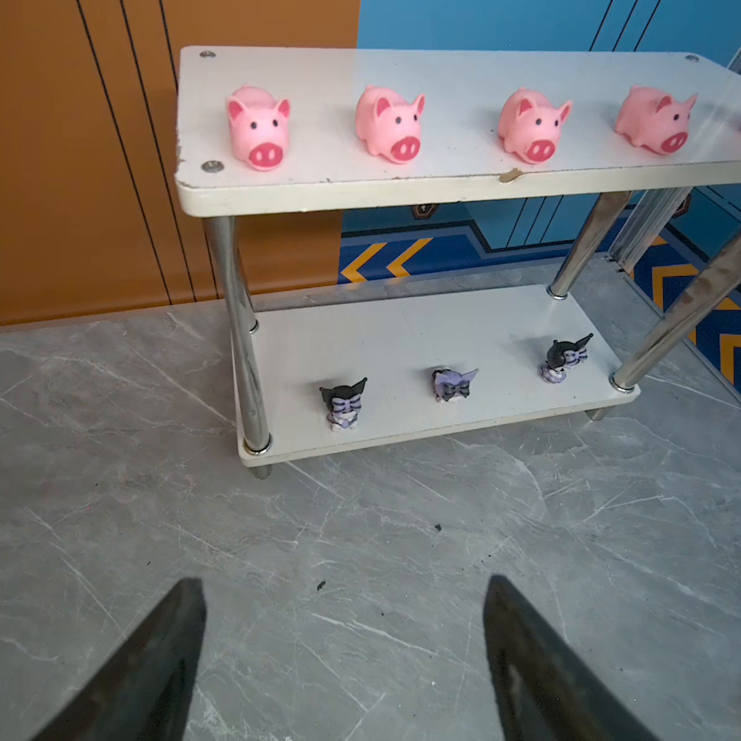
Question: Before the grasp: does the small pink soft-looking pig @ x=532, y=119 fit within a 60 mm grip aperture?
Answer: Yes

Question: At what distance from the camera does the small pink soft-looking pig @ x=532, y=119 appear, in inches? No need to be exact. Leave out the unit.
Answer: 9

